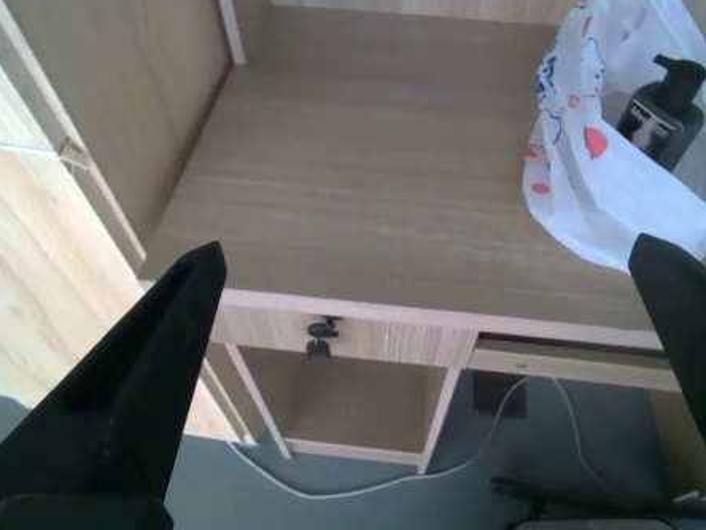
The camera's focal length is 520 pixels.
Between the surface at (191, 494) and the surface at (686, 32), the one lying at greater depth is the surface at (191, 494).
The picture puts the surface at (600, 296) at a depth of 455 mm.
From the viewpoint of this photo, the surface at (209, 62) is 608 mm away.
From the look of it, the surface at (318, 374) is 1045 mm from the camera.
